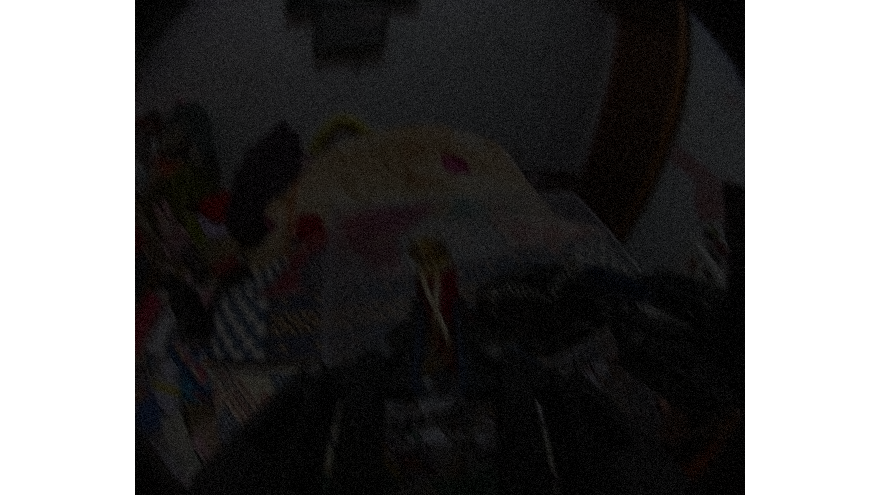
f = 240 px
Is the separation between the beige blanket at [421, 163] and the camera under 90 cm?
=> Yes.
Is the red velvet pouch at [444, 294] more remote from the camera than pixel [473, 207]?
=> No.
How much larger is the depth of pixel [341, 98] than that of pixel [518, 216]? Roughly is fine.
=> 84 cm.
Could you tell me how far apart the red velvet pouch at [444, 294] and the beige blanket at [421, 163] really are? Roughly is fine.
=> 59 cm.
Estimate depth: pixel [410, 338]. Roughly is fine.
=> 8 cm.
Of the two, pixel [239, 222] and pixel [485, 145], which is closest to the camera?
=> Pixel [239, 222].
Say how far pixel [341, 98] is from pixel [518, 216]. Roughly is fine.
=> 135 cm.
